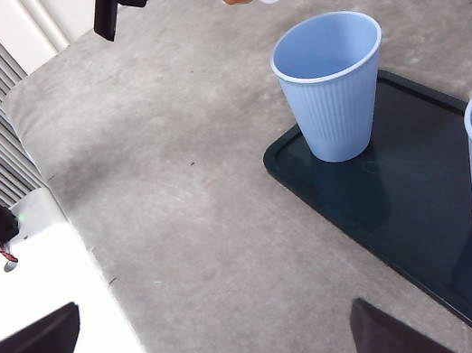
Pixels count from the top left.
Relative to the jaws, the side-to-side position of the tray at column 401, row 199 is 0.154 m to the right.
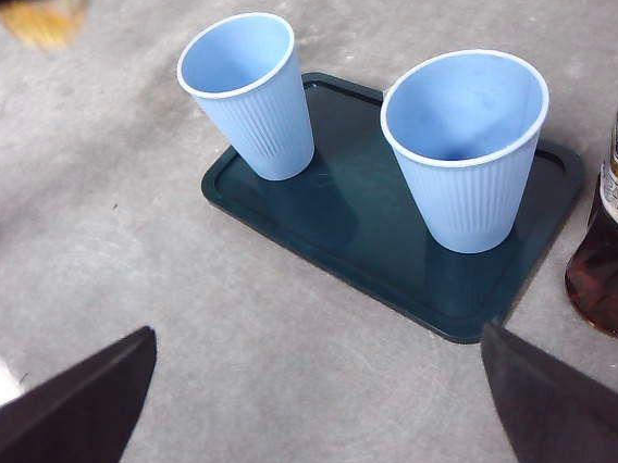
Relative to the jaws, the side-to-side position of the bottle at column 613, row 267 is 0.137 m to the right.
